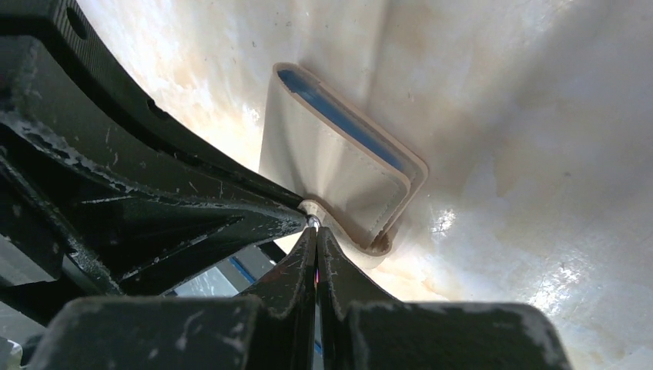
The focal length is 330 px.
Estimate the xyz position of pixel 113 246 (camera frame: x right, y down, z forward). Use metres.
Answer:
(-0.072, 0.020, 0.112)

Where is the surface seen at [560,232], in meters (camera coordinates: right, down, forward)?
(0.071, 0.014, 0.100)

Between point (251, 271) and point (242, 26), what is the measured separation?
9.06 inches

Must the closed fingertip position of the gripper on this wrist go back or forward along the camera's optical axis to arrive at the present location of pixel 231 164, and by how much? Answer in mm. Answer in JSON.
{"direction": "back", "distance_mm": 18}

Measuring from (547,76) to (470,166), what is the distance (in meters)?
0.036

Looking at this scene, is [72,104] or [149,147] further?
[149,147]

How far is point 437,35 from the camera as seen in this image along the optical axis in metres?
0.098

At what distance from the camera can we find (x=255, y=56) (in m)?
0.162

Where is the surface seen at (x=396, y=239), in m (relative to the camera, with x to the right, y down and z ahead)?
(0.033, 0.024, 0.155)

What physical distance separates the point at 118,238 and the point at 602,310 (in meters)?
0.160

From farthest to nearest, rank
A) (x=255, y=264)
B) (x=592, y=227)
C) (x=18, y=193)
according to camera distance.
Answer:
1. (x=255, y=264)
2. (x=592, y=227)
3. (x=18, y=193)

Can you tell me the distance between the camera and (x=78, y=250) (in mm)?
92

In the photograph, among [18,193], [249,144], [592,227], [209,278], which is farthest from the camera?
[209,278]

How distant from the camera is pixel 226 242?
0.146 m

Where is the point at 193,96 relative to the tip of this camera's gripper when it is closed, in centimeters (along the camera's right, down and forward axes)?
(-8.9, -8.4, 8.3)

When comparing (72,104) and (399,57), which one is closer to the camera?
(72,104)

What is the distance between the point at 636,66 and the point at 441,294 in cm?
11.0

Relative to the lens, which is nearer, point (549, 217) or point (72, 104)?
point (72, 104)

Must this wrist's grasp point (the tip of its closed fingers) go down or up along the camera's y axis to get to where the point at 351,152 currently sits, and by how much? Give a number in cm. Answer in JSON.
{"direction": "up", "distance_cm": 3.4}

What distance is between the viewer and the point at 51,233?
0.276 ft

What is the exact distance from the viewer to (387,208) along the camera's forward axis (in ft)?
0.418

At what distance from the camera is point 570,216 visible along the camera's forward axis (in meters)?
0.096

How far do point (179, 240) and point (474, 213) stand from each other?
109mm

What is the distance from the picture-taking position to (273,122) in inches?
5.80

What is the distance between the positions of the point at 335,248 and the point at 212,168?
0.054 m

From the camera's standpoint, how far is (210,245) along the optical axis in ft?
0.466

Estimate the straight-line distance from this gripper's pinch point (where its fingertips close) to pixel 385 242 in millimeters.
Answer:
31
